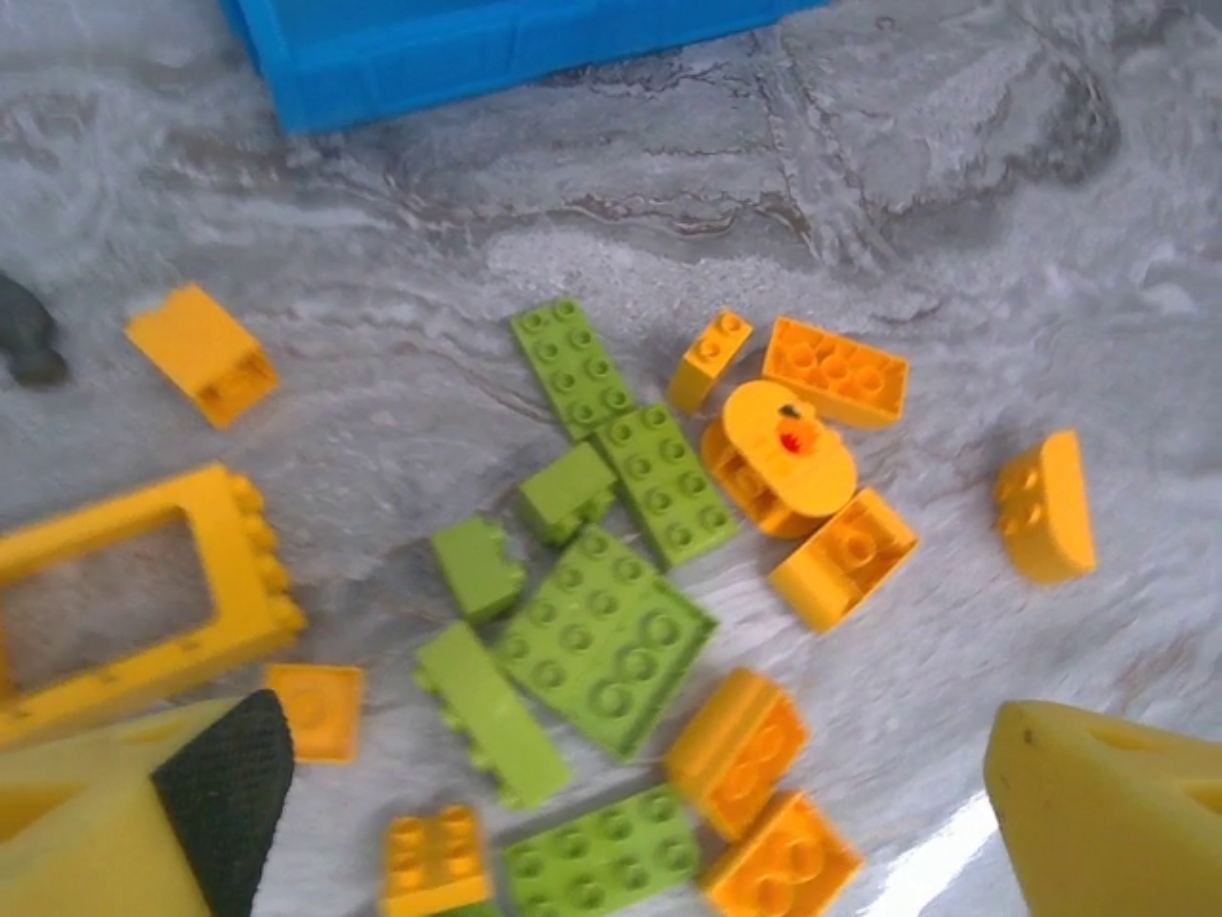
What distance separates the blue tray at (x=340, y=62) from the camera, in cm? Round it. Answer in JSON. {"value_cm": 31}
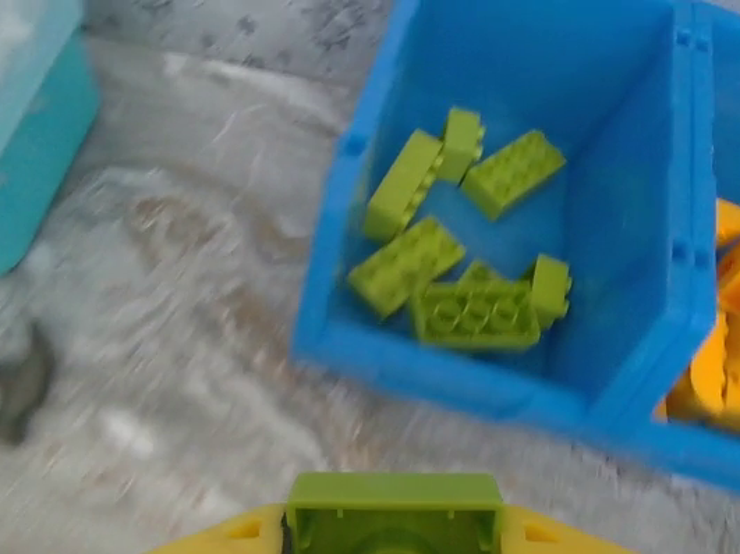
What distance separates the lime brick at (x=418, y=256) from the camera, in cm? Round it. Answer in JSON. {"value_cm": 31}
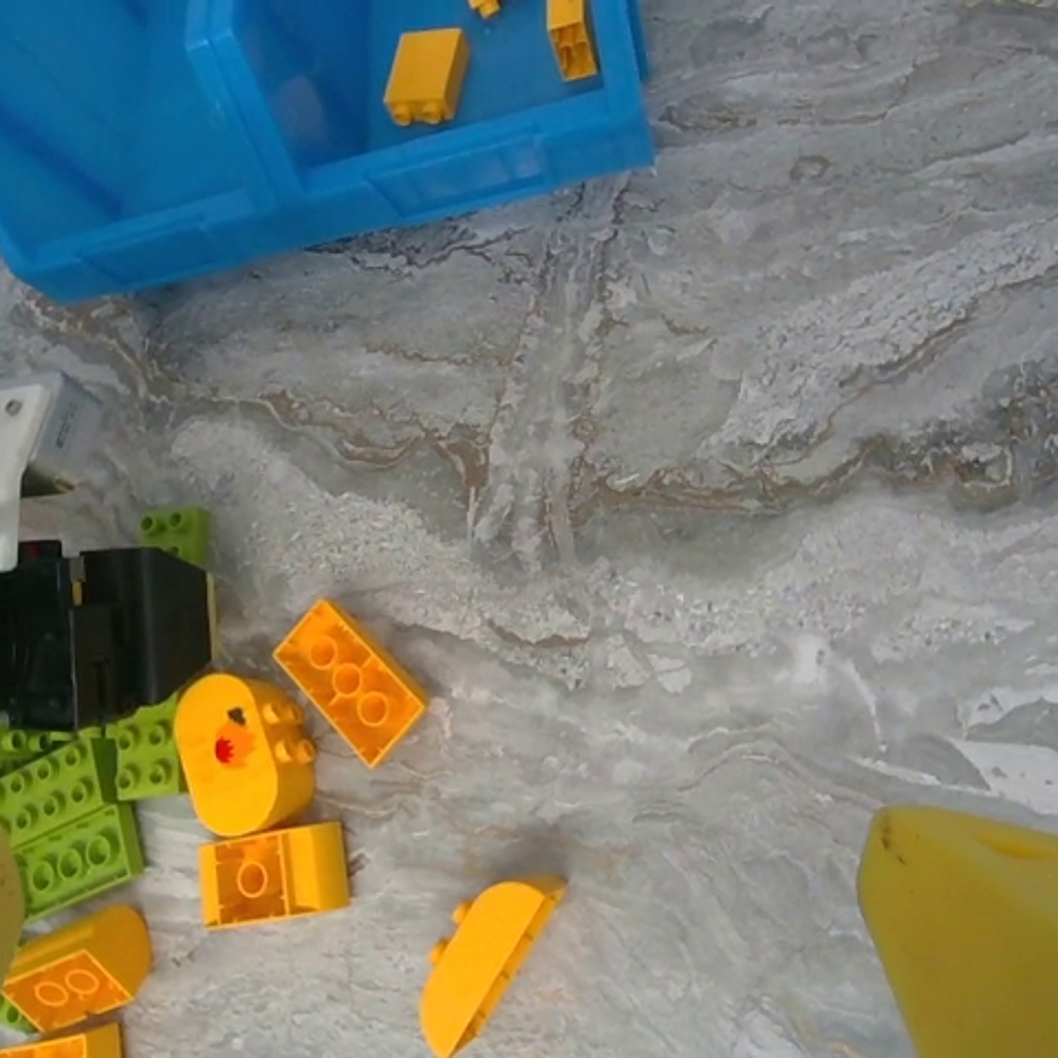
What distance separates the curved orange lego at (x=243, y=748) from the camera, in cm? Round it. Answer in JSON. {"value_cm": 33}
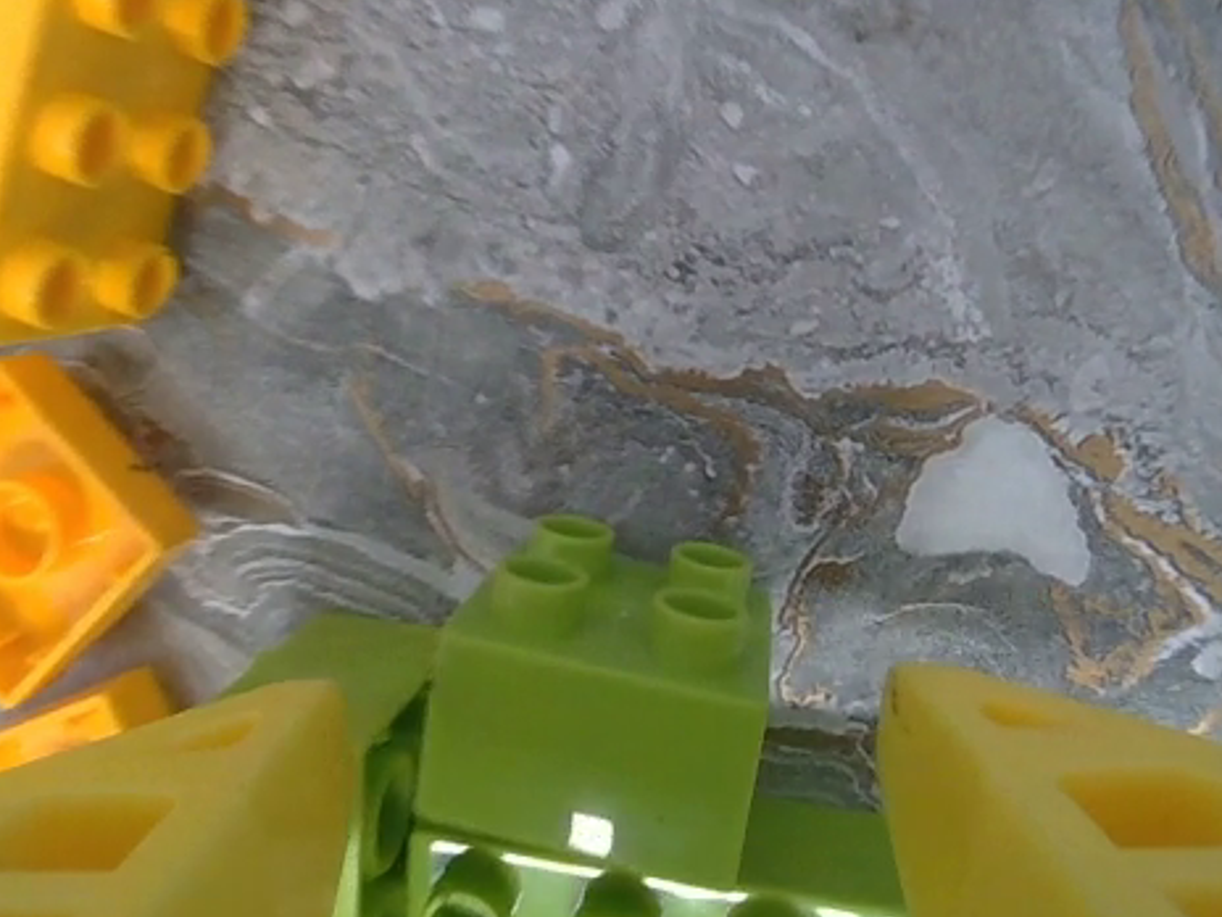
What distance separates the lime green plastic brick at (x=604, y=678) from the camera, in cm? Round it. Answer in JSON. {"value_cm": 9}
